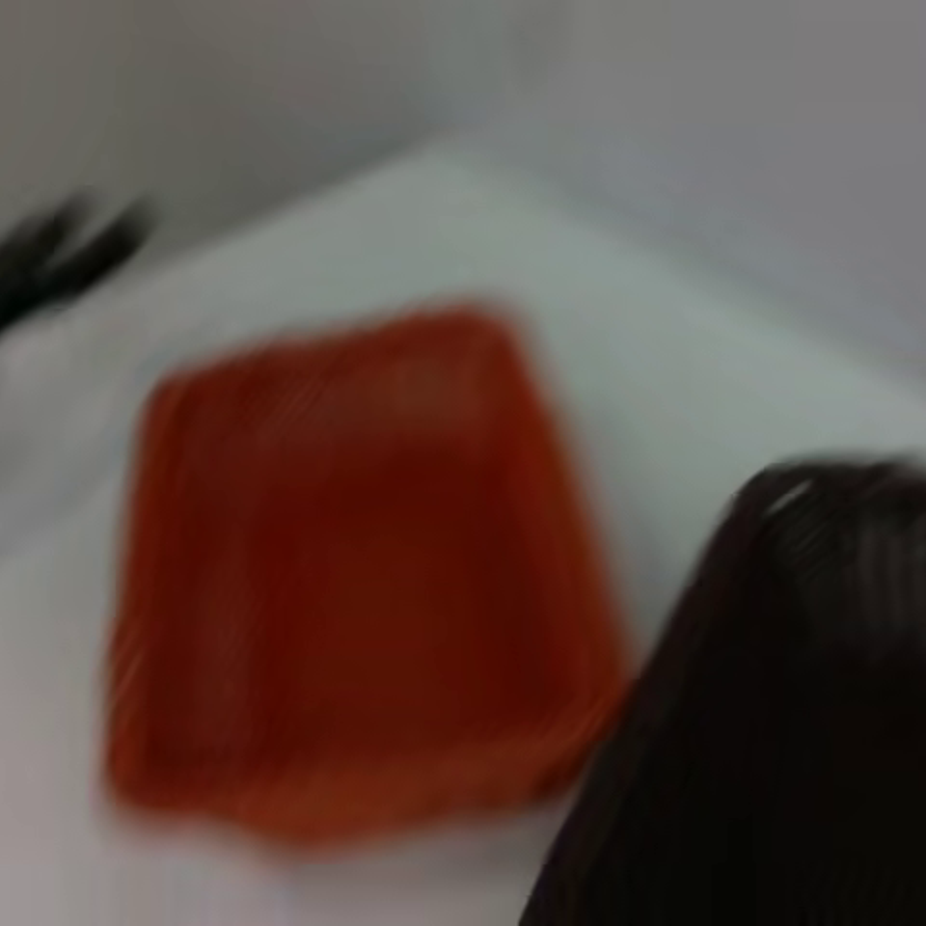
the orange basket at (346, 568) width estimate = 21 centimetres
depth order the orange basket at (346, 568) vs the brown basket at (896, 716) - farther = The orange basket
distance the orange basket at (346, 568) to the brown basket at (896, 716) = 29 centimetres
